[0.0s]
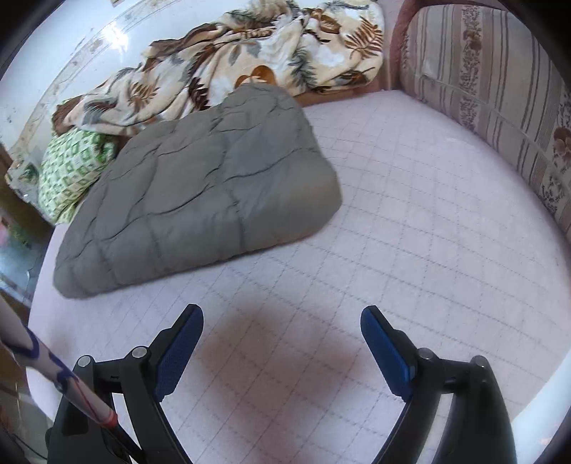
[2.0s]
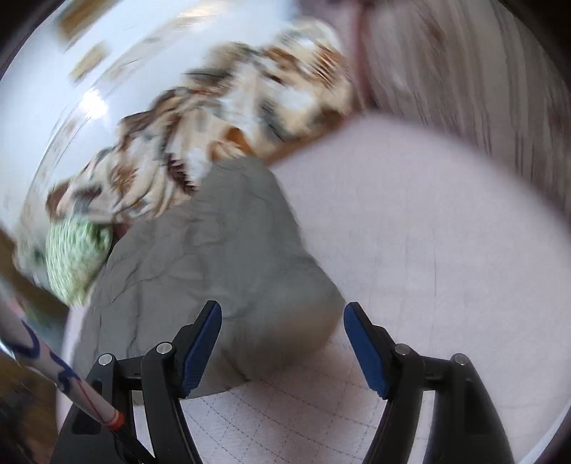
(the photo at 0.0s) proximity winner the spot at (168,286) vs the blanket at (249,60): the spot at (168,286)
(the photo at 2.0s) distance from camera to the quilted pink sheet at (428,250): 8.0 inches
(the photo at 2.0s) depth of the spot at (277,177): 17.6 inches
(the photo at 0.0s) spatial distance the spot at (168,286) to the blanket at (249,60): 20.2 inches
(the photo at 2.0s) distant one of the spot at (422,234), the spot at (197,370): the spot at (422,234)
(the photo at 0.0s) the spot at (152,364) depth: 2.4 inches
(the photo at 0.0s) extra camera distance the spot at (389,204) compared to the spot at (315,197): 1.3 inches
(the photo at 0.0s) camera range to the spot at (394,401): 5.1 inches
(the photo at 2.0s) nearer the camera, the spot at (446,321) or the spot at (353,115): the spot at (446,321)
